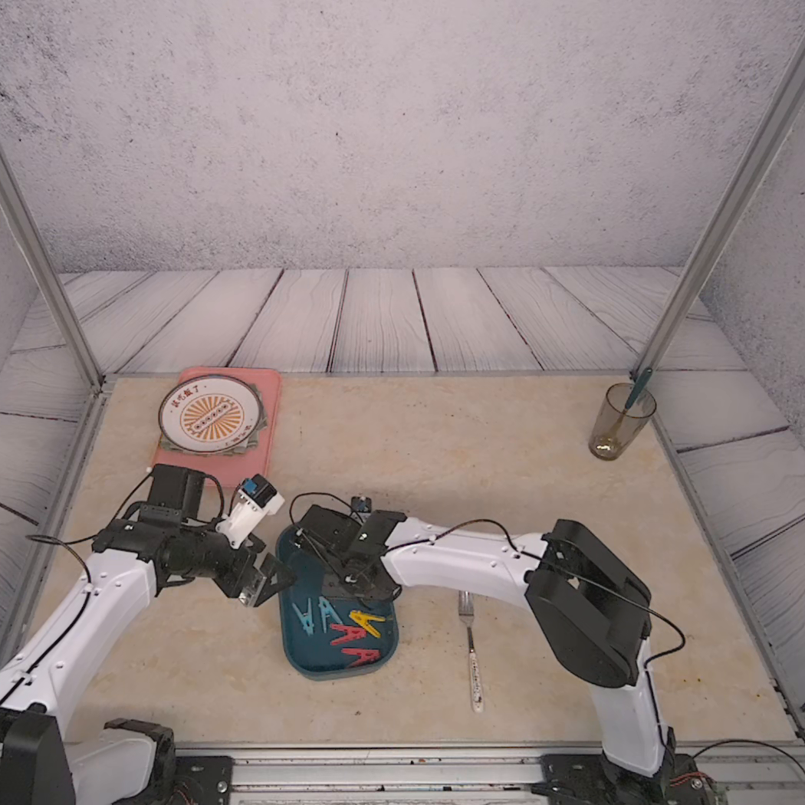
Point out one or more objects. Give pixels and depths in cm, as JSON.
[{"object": "silver fork", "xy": [467, 612], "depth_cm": 90.5}, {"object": "aluminium mounting rail", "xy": [471, 786], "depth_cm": 75.9}]
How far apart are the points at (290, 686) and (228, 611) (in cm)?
15.1
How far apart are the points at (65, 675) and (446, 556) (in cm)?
35.4
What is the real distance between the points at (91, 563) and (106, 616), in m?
0.072
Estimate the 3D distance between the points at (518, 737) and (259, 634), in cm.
39.3
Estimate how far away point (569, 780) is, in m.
0.745
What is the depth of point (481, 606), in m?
0.915
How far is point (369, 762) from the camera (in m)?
0.776
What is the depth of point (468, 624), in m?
0.888
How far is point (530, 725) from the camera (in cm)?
80.0
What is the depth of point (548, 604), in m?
0.525
